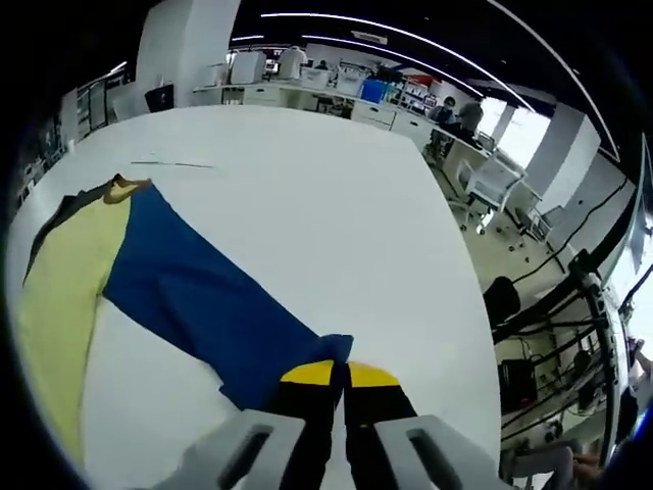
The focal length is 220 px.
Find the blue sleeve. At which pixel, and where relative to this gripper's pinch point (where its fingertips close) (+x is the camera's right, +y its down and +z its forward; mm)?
(204,296), offset (-130, -24, 37)

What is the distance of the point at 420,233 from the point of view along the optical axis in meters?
0.306

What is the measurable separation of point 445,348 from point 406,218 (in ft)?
0.675

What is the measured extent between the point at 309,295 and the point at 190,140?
52.0 centimetres

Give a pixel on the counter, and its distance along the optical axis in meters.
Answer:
(327, 204), 0.297 meters

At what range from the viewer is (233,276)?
0.614 feet

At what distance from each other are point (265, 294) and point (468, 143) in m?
2.441

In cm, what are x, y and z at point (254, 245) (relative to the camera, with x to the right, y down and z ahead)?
(-8.9, -1.7, 22.0)

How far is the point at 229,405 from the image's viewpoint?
0.383 feet

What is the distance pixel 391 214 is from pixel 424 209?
91mm

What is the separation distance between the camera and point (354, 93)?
165.1cm

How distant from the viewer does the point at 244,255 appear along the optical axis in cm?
20.8

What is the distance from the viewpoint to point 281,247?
0.745ft

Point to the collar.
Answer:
[120, 187]

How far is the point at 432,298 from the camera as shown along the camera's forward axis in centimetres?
22.8

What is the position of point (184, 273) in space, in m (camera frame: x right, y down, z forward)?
(-0.149, 0.011, 0.171)

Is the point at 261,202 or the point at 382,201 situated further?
the point at 382,201

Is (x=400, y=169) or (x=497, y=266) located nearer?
(x=400, y=169)

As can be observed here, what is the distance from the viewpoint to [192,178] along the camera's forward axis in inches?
11.05

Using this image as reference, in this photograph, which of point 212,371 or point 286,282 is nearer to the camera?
point 212,371
